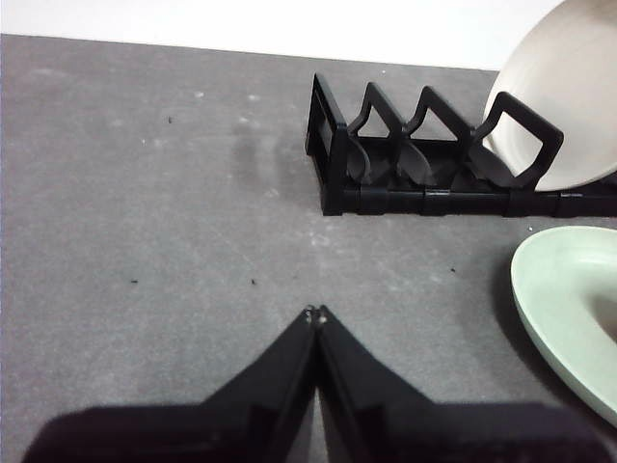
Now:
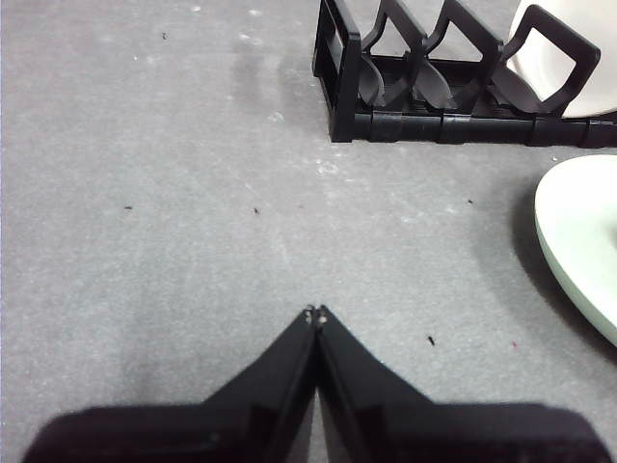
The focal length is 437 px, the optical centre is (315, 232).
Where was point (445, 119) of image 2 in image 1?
[427, 194]
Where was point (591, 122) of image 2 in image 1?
[562, 195]
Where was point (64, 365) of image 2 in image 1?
hidden
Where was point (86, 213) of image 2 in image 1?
[95, 287]
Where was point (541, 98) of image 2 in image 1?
[514, 174]
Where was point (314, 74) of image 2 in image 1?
[307, 153]
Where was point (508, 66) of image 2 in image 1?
[484, 144]
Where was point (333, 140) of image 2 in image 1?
[324, 213]
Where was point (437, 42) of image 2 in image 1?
[416, 126]
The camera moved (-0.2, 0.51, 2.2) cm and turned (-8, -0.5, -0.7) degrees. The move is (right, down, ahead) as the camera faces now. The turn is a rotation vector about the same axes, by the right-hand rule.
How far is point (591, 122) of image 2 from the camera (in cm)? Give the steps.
Match in image 1: (562, 195)
Lens distortion: small
Corrected for the turn = (562, 195) rotated by (8, 0.5, 0.7) degrees = (573, 135)
Parallax in x = 573 − 591 = -18 px
Pixels from centre = 573 − 315 = 258 px
Depth = (focal length × move right − pixels from centre × move ahead) / parallax = (437 × (-0.2) − 258 × 2.2) / (-18) = (-87.4 − 567.6) / (-18) = -655 / (-18) = 36.4 cm
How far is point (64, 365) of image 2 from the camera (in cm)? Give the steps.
Match in image 1: hidden, so can't triangulate
Depth ≈ 18.8 cm
